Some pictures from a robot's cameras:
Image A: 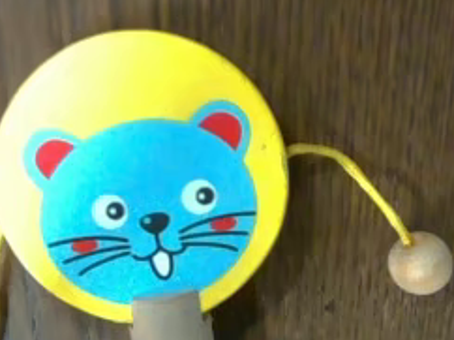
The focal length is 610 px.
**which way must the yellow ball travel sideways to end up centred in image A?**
left

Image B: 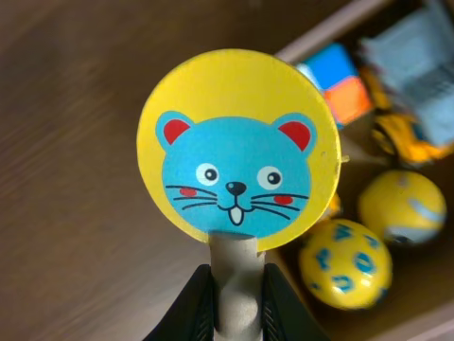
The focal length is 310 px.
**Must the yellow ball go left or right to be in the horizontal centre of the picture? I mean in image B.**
left

